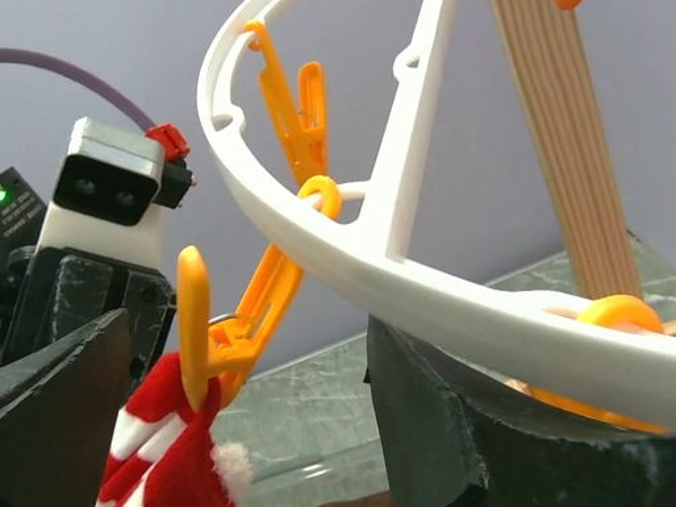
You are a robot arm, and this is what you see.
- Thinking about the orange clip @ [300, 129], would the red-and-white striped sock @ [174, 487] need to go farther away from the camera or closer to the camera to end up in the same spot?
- Farther
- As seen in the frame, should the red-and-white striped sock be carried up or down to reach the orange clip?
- Up
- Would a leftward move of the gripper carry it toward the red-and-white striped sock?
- Yes
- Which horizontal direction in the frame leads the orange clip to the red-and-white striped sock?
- Left
